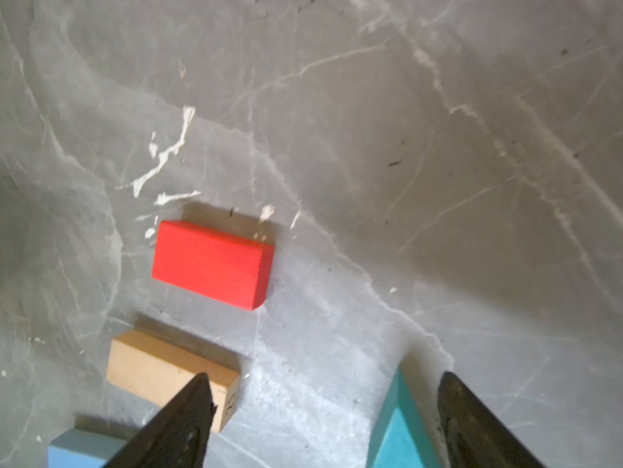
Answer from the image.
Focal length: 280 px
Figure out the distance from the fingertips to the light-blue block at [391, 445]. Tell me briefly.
The light-blue block at [391, 445] lies roughly 0.063 m from the fingertips.
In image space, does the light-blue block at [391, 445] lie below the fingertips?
Yes.
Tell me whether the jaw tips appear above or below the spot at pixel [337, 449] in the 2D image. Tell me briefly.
In the 2D image, the jaw tips are above the spot at pixel [337, 449].
